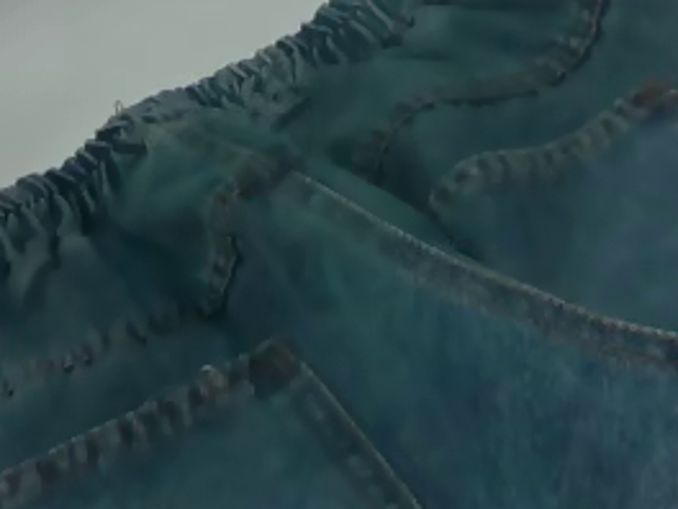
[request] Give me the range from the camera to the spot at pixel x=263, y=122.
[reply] 55.4 cm
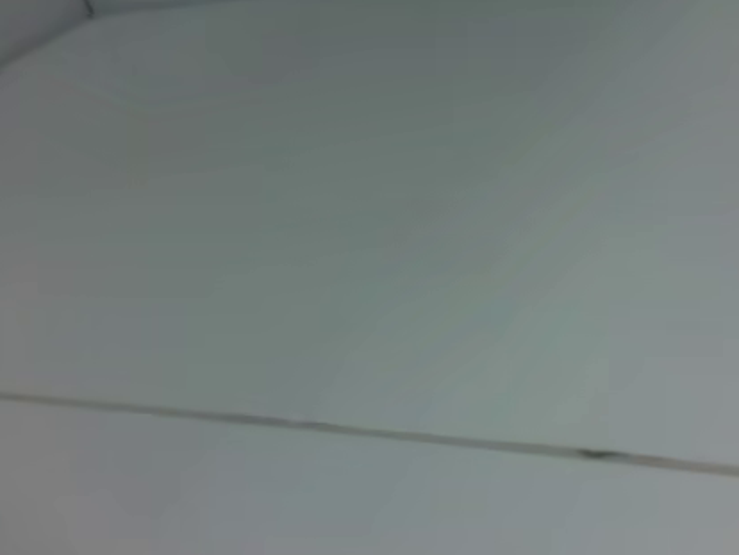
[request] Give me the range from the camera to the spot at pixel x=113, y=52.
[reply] 107.4 cm
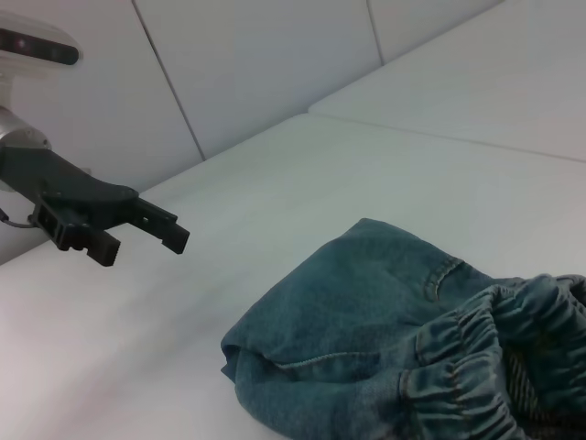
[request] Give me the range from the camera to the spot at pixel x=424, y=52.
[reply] 109.5 cm
